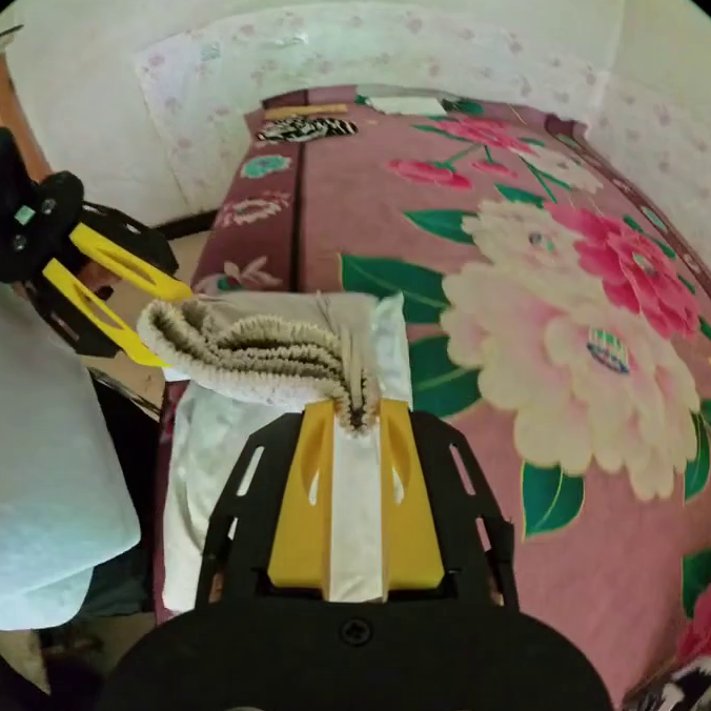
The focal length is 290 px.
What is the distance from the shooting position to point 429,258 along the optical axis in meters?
0.636

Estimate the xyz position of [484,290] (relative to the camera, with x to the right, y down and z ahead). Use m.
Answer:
(0.268, -0.142, 0.589)

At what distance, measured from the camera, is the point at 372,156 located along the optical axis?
3.174 ft

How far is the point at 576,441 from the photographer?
0.414m

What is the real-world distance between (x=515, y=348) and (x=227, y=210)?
83.4cm

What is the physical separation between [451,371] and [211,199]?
2.390m

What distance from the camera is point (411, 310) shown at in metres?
0.545

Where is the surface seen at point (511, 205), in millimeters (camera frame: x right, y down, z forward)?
(488, -495, 821)

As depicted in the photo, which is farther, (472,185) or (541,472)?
(472,185)

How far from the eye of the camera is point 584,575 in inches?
11.56

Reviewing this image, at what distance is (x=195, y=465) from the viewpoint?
0.374m

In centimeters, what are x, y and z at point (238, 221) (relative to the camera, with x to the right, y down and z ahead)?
(-31.2, -37.3, 74.0)

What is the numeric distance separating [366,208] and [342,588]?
0.816 metres

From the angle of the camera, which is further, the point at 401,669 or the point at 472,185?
the point at 472,185

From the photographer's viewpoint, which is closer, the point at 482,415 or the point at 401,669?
the point at 401,669

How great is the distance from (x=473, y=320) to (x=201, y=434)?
20.10 inches

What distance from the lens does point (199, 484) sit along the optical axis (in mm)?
365

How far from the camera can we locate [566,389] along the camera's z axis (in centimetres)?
46.8

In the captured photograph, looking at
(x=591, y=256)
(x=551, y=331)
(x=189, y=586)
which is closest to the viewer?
(x=189, y=586)

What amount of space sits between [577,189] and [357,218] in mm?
1114

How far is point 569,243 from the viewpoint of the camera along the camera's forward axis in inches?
29.14

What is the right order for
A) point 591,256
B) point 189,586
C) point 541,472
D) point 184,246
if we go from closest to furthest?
point 189,586 → point 541,472 → point 591,256 → point 184,246

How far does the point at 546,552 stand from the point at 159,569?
0.620 metres
